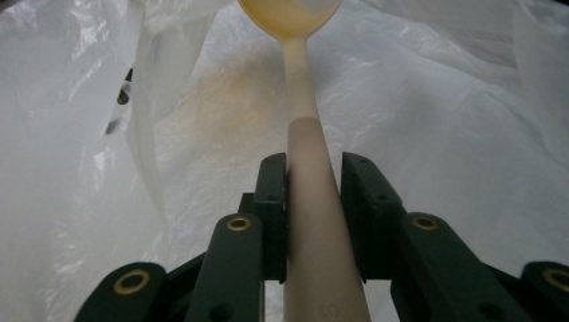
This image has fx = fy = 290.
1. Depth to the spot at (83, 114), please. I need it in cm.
22.0 centimetres
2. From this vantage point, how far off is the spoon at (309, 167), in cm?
9.9 centimetres
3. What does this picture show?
A gripper is holding a spoon by its handle above a sheet of thin, see-through plastic.
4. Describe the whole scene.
A dark two-fingered gripper holds the handle of a pale spoon, with the spoon's bowl at the top of the view. Crinkled, translucent plastic fills the background. A small dark object can be seen near the plastic on the left.
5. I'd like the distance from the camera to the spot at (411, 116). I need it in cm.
22.9 centimetres
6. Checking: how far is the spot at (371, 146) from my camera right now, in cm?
21.1 centimetres
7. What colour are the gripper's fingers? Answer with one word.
Black
